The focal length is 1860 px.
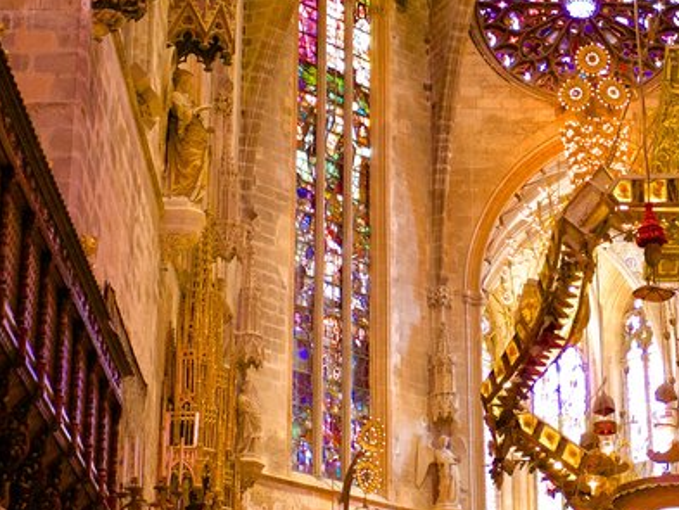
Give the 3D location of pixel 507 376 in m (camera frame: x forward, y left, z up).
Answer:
(11.70, -1.05, -0.76)

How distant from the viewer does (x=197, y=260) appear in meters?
17.0

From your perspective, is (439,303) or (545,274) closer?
(545,274)

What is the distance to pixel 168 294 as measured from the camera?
52.4 feet

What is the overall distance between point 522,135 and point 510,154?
14.3 inches

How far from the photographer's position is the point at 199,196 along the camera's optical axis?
1594 centimetres

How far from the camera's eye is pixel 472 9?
25137mm

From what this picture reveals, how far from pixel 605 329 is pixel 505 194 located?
487cm

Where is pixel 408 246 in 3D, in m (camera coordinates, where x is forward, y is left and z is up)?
(24.19, -0.89, 0.11)

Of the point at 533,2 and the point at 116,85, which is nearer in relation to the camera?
the point at 116,85

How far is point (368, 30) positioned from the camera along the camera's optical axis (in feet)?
81.4

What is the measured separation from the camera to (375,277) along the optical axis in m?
23.6

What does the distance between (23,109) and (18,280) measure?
81cm

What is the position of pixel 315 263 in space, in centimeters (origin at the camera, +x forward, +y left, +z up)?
(2296, 29, -10)

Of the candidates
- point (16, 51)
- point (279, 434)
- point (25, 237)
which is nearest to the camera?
point (25, 237)

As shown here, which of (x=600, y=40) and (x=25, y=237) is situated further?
(x=600, y=40)

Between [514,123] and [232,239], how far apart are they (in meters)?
7.44

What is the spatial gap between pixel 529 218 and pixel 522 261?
155 cm

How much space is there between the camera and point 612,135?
2458 cm

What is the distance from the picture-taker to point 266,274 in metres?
21.8

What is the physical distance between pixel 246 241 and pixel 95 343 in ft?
34.2

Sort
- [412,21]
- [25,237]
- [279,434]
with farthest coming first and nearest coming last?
[412,21] > [279,434] > [25,237]

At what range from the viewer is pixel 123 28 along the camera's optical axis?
516 inches
